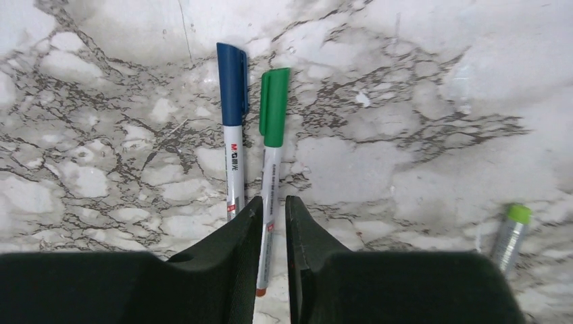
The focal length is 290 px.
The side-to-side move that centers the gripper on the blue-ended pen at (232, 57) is 0.8 inches to the left.
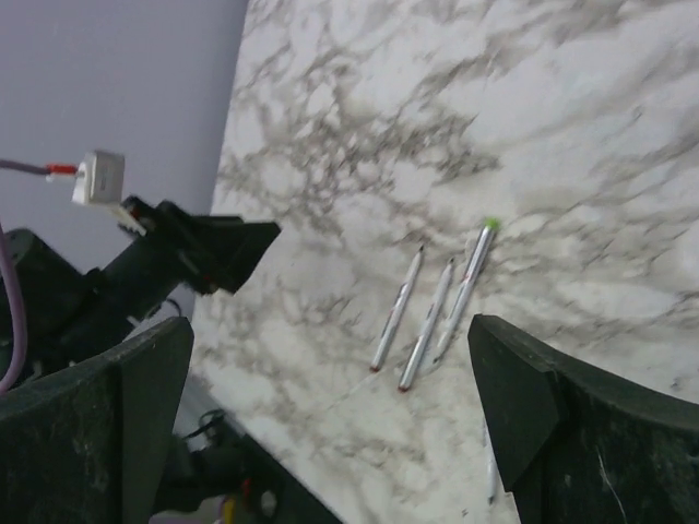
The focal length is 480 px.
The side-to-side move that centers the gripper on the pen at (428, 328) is 3.0 inches to the right.
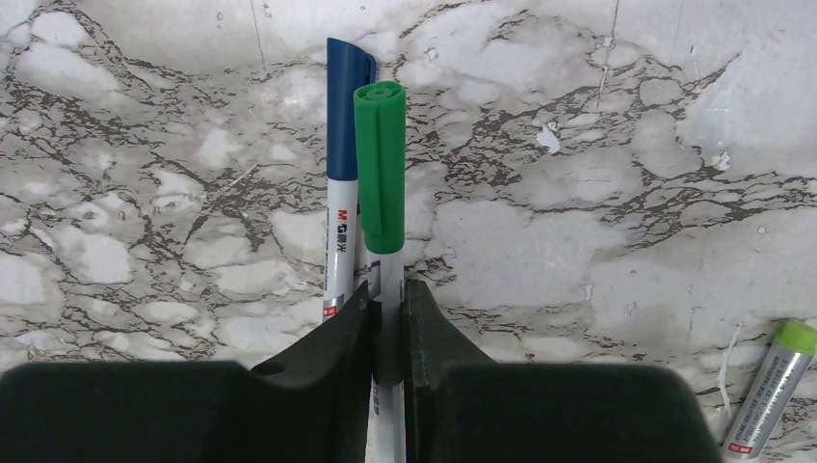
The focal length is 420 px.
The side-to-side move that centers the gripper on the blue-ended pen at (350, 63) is 0.4 inches to the left.
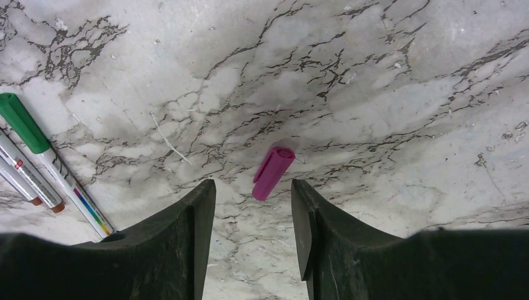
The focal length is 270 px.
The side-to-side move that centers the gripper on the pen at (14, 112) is 6.1 inches to the left.
